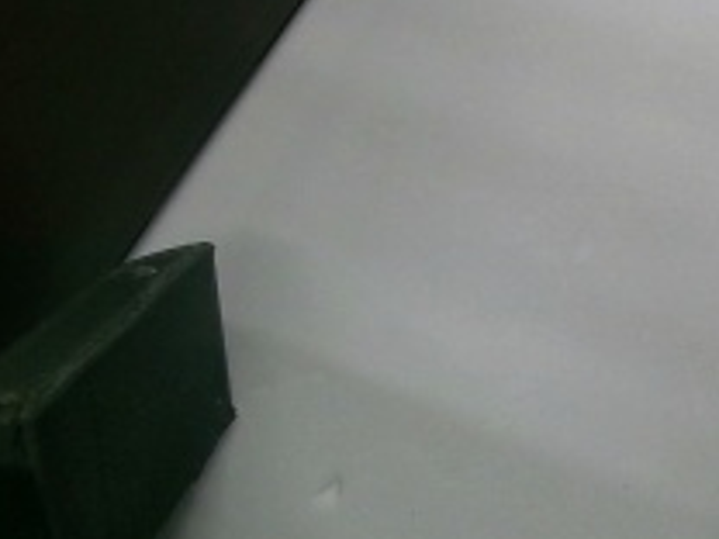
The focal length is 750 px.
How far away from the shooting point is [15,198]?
110 millimetres

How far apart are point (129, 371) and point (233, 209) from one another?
6.1 centimetres

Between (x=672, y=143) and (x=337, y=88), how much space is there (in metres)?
0.06

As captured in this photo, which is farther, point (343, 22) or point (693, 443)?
point (343, 22)

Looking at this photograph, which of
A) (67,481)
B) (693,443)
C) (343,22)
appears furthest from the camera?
(343,22)

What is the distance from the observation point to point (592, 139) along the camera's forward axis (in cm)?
12.6

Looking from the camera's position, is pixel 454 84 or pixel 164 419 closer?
pixel 164 419

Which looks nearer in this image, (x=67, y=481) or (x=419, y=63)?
(x=67, y=481)

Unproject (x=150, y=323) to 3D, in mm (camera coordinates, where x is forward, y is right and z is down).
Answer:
(79, -20, 5)

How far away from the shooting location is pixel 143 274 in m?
0.09

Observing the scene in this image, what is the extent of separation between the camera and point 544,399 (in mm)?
110

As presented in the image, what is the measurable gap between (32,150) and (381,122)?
0.179 feet

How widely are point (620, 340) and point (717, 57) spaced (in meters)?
0.06

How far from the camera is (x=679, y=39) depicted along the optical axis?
0.13m

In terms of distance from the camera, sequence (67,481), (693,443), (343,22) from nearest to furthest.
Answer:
(67,481), (693,443), (343,22)

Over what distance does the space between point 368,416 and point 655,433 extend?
4.2 cm

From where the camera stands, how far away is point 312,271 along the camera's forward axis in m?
0.12

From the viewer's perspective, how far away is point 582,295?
11.5 cm

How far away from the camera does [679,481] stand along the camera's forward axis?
10.1 centimetres

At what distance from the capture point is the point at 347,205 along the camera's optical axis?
12.9cm

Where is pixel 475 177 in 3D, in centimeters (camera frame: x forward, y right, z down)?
(12.7, 2.0, -1.6)

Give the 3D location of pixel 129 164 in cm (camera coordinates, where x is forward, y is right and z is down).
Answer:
(12.5, -3.5, -1.7)
